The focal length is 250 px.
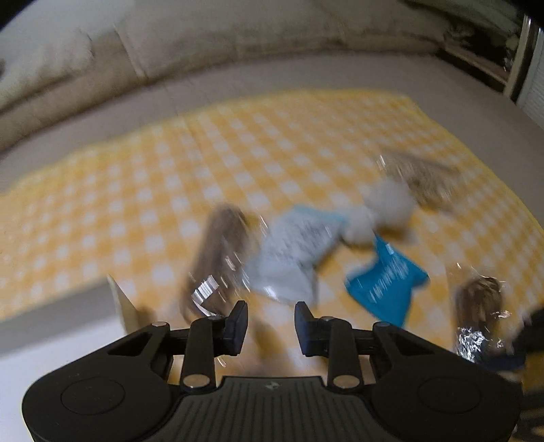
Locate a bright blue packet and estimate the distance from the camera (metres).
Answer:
(388,282), 0.188 metres

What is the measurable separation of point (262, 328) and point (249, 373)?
0.04 metres

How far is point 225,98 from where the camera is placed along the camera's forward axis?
410mm

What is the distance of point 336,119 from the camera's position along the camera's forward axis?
36.4 cm

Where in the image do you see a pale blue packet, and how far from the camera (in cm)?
[292, 252], 20.2 cm

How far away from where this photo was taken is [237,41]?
0.53 meters

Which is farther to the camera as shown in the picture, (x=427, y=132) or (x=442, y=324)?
(x=427, y=132)

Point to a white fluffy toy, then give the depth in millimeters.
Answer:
[381,211], 206 millimeters

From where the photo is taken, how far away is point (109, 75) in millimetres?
425

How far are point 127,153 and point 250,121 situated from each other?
0.19 m

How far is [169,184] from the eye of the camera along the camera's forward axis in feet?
0.92

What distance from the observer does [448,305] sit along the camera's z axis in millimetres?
188

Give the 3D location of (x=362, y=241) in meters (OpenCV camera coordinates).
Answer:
(0.079, -0.006, 0.215)

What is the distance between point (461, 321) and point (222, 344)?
21.1cm

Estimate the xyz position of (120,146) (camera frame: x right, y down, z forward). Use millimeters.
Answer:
(-244, -163, 328)

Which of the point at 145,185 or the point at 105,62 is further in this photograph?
the point at 105,62

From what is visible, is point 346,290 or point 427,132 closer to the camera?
point 346,290

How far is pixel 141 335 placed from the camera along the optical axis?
0.08 metres

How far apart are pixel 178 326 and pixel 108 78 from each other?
0.64 metres

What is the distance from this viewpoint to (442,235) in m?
0.23

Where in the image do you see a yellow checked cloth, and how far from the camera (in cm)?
(238,143), 32.0 cm
